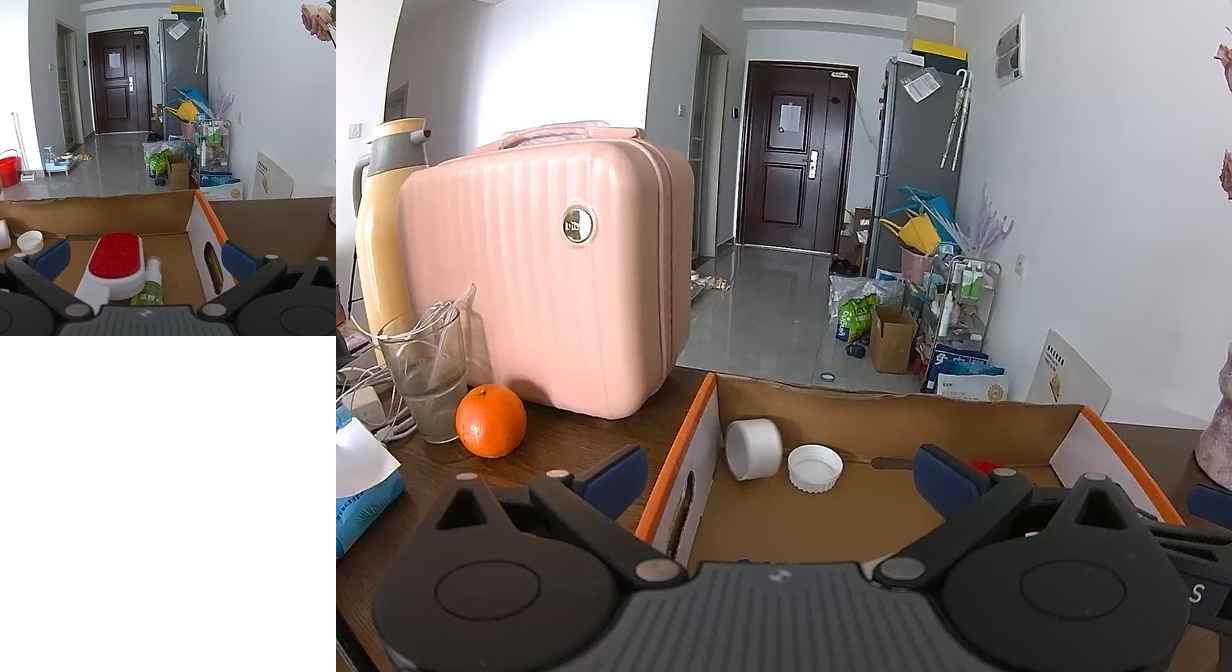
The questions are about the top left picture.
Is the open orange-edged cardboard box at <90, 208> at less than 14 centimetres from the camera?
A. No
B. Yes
A. No
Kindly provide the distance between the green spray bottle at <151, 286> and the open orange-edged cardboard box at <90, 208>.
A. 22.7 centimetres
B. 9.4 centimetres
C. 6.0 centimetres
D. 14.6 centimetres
D. 14.6 centimetres
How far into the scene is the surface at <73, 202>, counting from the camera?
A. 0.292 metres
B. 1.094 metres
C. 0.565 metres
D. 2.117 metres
A. 0.292 metres
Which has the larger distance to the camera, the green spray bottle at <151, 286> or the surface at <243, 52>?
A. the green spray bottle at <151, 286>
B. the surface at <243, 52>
B. the surface at <243, 52>
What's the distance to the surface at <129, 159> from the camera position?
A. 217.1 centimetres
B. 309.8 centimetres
B. 309.8 centimetres
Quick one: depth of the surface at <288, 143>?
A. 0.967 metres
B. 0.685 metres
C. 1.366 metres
A. 0.967 metres
